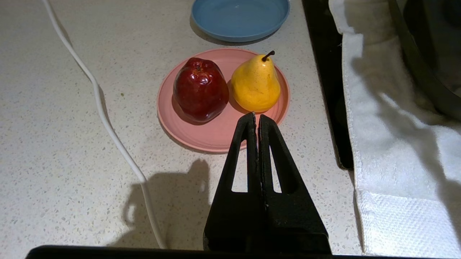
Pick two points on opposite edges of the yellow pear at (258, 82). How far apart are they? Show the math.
Actual span ≈ 6.4 cm
Edge pixels: (231, 87), (278, 79)
Span in pixels = sqrt((278 - 231)^2 + (87 - 79)^2) = 48 px
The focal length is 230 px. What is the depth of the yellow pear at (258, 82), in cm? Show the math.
Distance from the camera = focal length * actual span / span in pixels = 230 * 6.4 / 48 = 30.7 cm
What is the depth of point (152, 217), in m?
0.276
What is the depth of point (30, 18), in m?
0.505
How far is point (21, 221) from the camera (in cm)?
28.3
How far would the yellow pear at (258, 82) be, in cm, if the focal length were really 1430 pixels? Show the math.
Distance from the camera = focal length * actual span / span in pixels = 1430 * 6.4 / 48 = 190.7 cm
